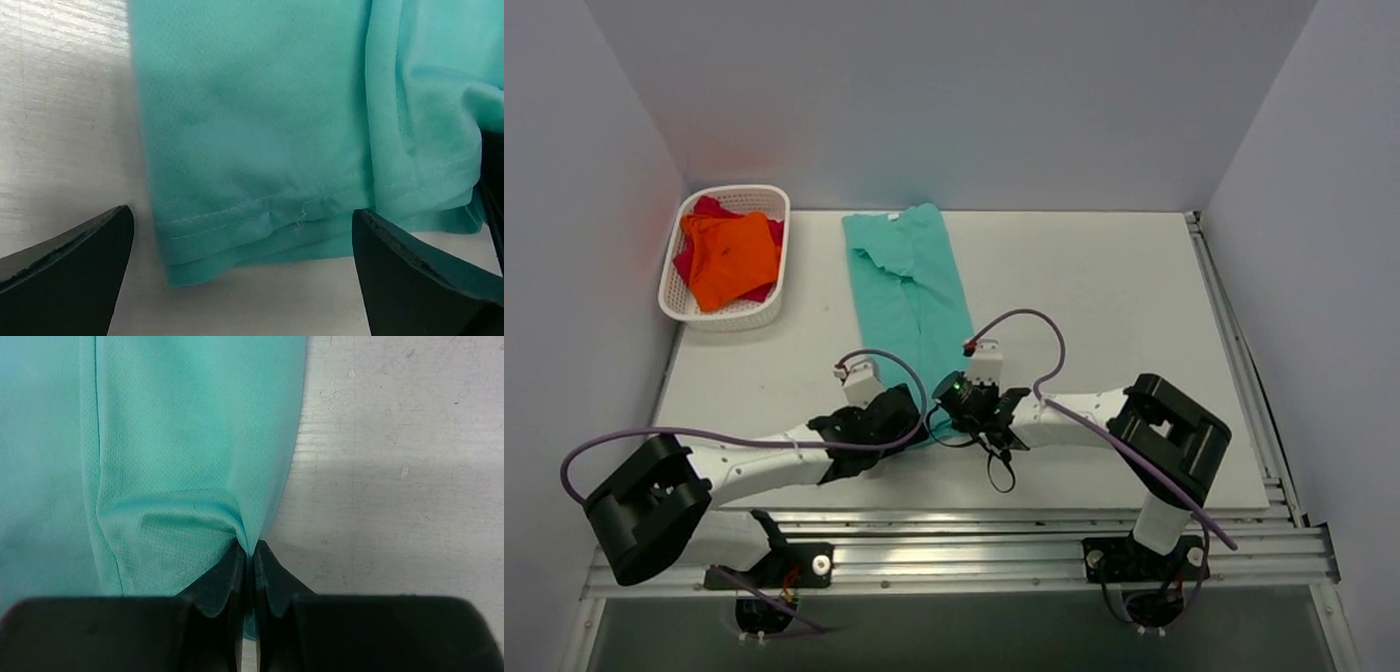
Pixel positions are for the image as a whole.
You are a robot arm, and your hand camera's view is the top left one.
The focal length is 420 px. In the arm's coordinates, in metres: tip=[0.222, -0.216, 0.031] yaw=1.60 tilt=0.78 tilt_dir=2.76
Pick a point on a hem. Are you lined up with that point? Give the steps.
Hem: at (226, 239)
Spot straight below the gripper: (231, 206)
Error right in the image ≈ -0.002 m
Error up in the image ≈ -0.013 m
Image right, in the arm's axes = (cos(yaw), sin(yaw)) = (cos(1.60), sin(1.60)) = (-0.029, 1.000)
Image up, in the arm's axes = (-sin(yaw), cos(yaw)) = (-1.000, -0.029)
Move = error right * image right + error up * image up = -0.002 * (-0.029, 1.000) + (-0.013) * (-1.000, -0.029) = (0.013, -0.002) m
Goal = tip + move = (0.222, -0.216) + (0.013, -0.002) = (0.235, -0.218) m
Length of the move = sqrt(0.013^2 + (-0.002)^2) = 0.013 m
Lined up (within 0.02 m)? 0.013 < 0.02, so yes
